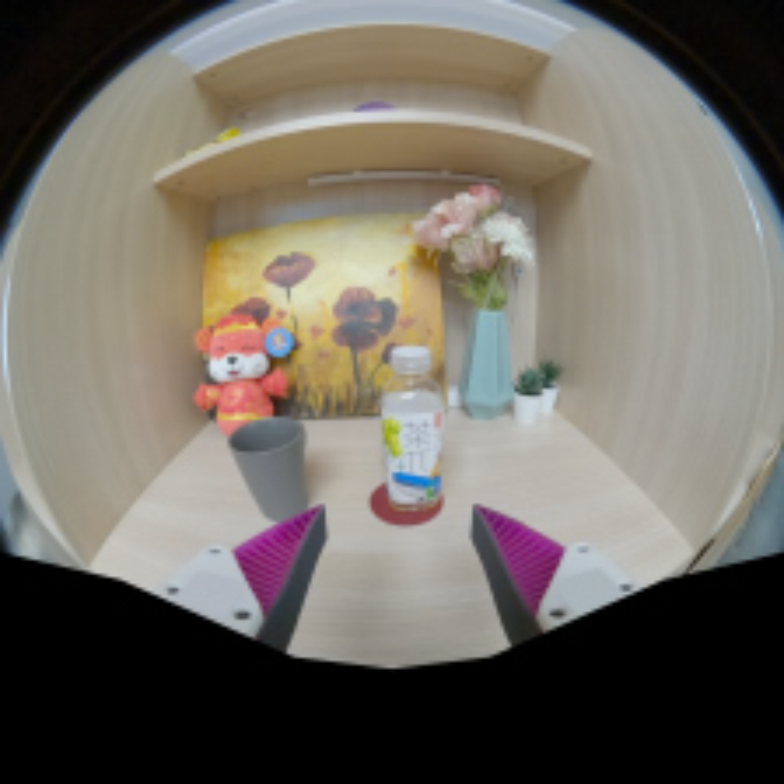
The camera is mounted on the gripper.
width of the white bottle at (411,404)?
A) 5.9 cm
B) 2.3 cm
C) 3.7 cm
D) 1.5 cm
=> A
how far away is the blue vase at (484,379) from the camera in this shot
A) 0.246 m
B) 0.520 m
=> B
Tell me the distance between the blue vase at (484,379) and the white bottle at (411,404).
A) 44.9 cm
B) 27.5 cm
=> B
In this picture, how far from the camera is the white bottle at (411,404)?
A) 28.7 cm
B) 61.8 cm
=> A
